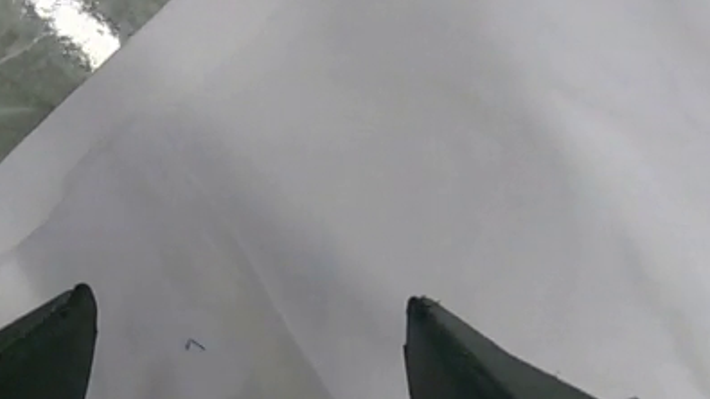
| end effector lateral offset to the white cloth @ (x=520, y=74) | right by 8.0 cm |
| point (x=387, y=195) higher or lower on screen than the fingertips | higher |
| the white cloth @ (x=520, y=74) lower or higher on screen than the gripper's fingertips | higher |
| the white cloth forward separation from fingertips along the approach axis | 9.5 cm |
